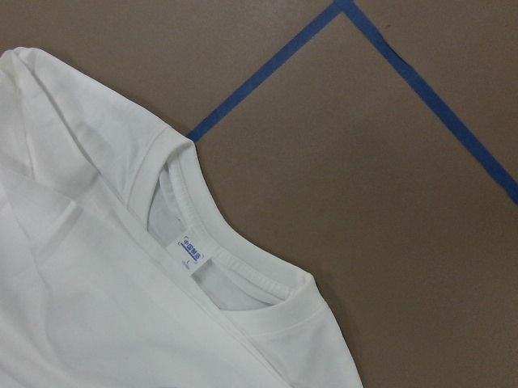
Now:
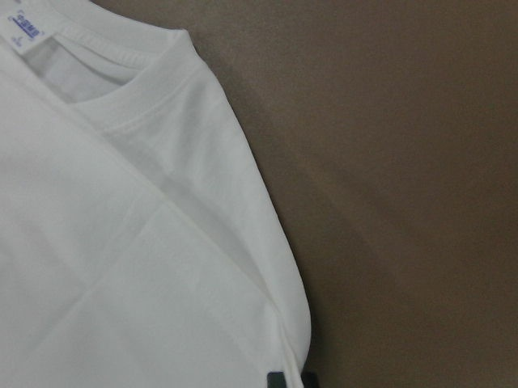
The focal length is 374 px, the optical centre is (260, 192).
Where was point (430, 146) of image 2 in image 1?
out of view
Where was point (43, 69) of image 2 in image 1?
[201, 277]
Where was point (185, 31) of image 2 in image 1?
[311, 276]
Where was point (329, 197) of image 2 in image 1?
out of view
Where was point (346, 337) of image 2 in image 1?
out of view
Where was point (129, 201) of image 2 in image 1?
out of view
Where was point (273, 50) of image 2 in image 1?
[379, 300]
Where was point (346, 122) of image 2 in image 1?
[430, 367]
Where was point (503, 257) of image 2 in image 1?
out of view
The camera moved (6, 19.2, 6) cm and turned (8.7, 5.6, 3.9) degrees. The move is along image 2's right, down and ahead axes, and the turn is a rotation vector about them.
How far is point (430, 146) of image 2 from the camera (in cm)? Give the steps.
In image 1: out of view, so can't triangulate
Estimated depth ~ 18.5 cm
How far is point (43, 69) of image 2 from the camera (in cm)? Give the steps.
In image 1: (201, 277)
Lens distortion: small
Without the rotation = (201, 277) rotated by (-8.7, -5.6, -3.9) degrees = (167, 347)
Parallax in y = 347 - 69 = 278 px
Pixels from centre = 347 - 192 = 155 px
Depth = (focal length * move down - pixels from centre * move ahead) / parallax = (374 * 19.2 - 155 * 6) / 278 = (7180.8 - 930) / 278 = 6250.8 / 278 = 22.5 cm
